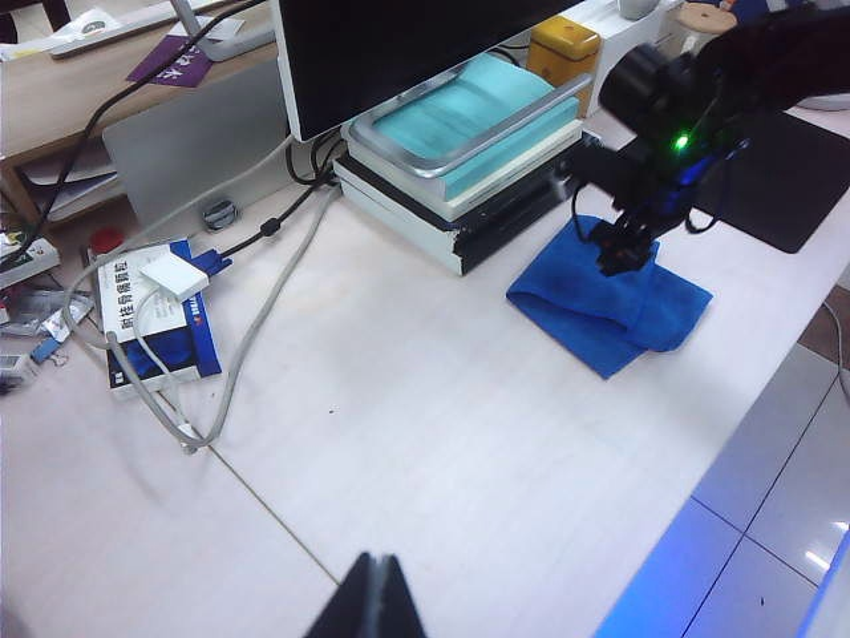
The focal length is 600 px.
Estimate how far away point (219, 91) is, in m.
0.658
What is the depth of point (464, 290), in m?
0.691
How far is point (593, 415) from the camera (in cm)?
58.5
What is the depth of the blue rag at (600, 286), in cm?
69.3
